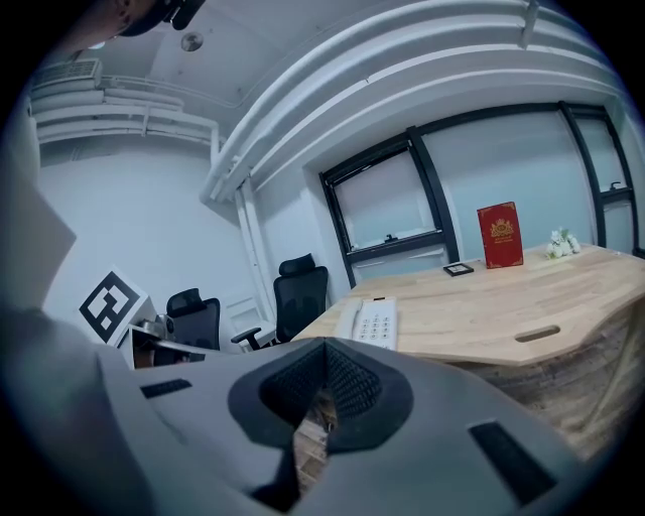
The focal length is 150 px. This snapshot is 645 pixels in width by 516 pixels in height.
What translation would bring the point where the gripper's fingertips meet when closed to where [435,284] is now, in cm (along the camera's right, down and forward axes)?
(49.2, 5.3, 46.1)

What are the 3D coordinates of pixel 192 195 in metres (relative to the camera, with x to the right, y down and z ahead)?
(-1.529, -0.763, 1.353)

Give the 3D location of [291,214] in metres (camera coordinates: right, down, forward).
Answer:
(-0.314, -0.446, 1.405)

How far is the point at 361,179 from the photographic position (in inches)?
50.38

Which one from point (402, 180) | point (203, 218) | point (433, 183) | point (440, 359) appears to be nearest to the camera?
point (440, 359)

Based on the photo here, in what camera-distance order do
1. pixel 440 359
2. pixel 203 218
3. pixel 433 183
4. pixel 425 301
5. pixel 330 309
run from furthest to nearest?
pixel 203 218
pixel 433 183
pixel 330 309
pixel 425 301
pixel 440 359

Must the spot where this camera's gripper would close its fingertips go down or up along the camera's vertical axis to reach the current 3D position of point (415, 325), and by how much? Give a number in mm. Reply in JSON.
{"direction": "down", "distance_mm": 130}

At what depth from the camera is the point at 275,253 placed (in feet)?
5.378

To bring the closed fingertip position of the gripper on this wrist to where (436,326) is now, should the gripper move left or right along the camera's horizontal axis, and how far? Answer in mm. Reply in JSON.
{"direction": "right", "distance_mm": 305}

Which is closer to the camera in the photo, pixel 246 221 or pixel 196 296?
pixel 196 296

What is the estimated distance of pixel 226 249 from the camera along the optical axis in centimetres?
160.6

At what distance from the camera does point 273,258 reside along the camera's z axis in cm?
168.0

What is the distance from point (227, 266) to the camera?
1.583 metres

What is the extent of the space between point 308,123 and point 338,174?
0.534m

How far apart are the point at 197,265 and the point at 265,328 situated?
1.017 meters

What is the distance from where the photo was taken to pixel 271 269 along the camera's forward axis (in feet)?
5.362

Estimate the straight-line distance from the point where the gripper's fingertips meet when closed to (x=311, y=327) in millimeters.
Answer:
507

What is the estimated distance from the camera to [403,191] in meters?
1.113

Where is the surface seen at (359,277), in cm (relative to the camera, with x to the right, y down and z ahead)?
(35.3, 17.4, 149.6)

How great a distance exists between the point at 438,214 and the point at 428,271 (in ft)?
1.699

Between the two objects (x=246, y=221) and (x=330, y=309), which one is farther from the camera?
(x=246, y=221)

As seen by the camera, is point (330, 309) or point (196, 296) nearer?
point (330, 309)

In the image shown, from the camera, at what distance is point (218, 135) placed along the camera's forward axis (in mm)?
1171

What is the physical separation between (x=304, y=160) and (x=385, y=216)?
2.849 ft

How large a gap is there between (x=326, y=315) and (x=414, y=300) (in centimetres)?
36.6

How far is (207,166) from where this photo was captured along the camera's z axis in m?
1.464

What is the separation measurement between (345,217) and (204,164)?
190.6 cm
